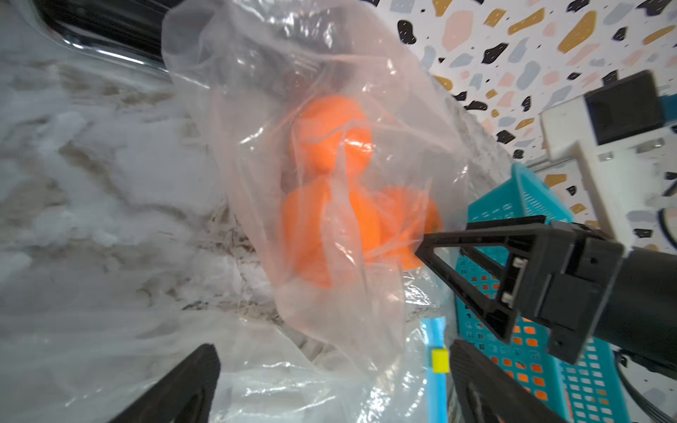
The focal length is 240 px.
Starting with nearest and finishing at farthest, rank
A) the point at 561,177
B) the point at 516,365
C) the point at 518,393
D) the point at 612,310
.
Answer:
the point at 518,393, the point at 612,310, the point at 516,365, the point at 561,177

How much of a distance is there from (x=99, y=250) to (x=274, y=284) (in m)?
0.10

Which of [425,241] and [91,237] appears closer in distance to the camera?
[91,237]

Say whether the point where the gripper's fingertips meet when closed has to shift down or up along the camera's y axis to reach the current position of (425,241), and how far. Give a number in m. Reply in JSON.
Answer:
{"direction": "up", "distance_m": 0.034}

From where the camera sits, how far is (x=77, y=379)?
11.9 centimetres

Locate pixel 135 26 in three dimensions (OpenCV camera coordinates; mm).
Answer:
(-127, -116, 151)

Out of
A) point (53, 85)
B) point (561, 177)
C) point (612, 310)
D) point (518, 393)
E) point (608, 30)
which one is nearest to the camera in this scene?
point (518, 393)

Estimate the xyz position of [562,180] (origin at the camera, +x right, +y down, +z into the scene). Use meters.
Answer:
(0.638, -0.105, 0.663)

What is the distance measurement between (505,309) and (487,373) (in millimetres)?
84

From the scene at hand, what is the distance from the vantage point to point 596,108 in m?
0.13

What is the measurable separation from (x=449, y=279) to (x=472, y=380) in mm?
97

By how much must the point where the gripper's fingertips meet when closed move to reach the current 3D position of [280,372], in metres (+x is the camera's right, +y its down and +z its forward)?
(-0.040, 0.054, 0.080)

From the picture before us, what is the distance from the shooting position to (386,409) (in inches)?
8.63

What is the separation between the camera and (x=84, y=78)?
5.80 inches

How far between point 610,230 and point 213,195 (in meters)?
0.25

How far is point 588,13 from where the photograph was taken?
394 millimetres

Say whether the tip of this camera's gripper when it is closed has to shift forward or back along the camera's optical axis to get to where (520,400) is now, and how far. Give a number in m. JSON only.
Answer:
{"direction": "back", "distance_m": 0.032}

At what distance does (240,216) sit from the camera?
0.18 meters

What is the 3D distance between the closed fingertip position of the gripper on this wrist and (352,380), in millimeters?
136

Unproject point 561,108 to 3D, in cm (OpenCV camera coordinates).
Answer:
(13.9, -6.4, 14.5)

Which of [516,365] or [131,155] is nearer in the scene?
[131,155]

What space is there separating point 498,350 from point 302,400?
0.22 m

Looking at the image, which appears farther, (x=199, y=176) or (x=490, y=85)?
(x=490, y=85)

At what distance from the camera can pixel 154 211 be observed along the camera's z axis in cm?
15.4

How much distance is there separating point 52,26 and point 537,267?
0.30m

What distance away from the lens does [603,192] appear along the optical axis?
0.443 ft

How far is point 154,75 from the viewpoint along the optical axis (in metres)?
0.17
